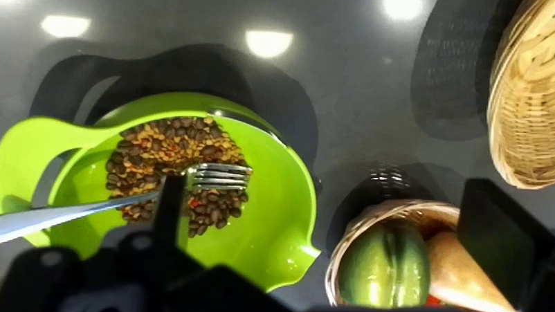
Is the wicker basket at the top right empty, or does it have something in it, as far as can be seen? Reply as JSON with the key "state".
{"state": "empty"}
Depth reading at the fork at column 67, row 216 in mm?
328mm
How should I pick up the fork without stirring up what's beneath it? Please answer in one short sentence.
Grip it by the handle and lift it gently straight up.
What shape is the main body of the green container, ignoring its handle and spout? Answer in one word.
Round
